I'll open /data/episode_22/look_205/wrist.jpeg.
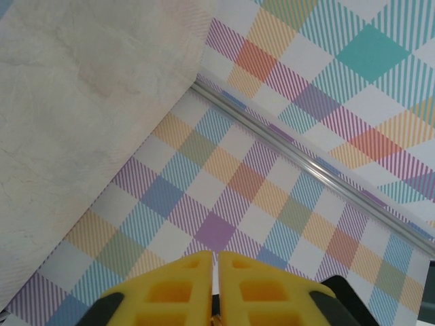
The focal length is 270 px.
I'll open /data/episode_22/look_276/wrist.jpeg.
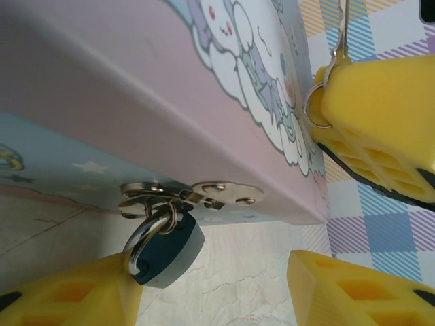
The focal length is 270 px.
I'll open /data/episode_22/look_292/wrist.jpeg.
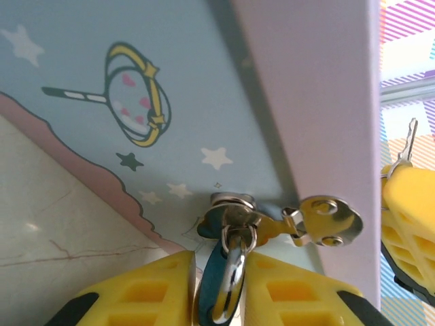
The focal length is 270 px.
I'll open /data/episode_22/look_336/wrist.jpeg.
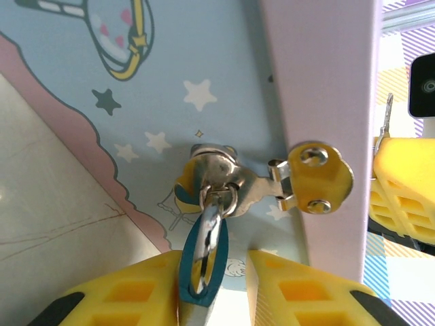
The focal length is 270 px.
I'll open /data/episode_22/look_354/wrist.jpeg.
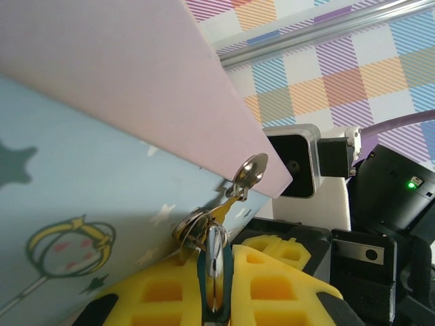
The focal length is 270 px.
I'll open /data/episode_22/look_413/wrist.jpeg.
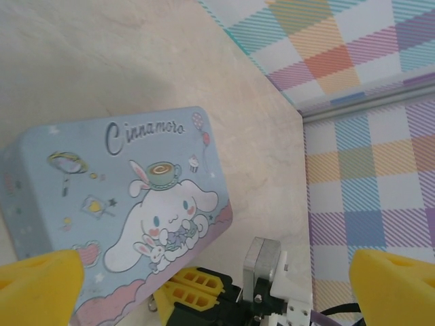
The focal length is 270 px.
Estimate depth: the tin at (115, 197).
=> 177 millimetres
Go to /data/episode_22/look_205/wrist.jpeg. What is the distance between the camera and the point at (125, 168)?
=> 728 millimetres
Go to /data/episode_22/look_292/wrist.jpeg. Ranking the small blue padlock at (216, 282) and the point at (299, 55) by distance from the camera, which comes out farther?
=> the small blue padlock at (216, 282)
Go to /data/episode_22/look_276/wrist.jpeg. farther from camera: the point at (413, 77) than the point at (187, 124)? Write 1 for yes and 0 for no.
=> 1
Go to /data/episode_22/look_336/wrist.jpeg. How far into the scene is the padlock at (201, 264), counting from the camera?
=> 66 millimetres
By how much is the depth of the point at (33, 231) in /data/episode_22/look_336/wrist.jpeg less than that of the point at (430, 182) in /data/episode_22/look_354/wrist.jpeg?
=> 126 millimetres
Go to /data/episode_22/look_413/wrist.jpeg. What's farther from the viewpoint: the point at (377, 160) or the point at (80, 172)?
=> the point at (377, 160)
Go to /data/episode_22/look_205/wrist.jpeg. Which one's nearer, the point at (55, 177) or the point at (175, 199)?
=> the point at (55, 177)
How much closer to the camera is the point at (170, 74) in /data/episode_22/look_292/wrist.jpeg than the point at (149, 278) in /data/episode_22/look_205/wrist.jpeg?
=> 28 millimetres
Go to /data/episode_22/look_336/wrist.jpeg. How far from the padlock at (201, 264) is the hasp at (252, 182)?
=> 24 millimetres
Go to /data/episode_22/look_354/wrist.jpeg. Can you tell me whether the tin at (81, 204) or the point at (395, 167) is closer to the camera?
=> the tin at (81, 204)
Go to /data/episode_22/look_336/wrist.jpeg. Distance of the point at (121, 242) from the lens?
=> 92 millimetres
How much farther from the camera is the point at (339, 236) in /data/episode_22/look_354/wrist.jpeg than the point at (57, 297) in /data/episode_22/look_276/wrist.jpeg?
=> 97 millimetres
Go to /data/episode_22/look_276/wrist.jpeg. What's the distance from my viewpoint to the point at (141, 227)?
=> 75 millimetres
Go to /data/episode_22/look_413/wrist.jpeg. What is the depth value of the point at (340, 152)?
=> 767 millimetres
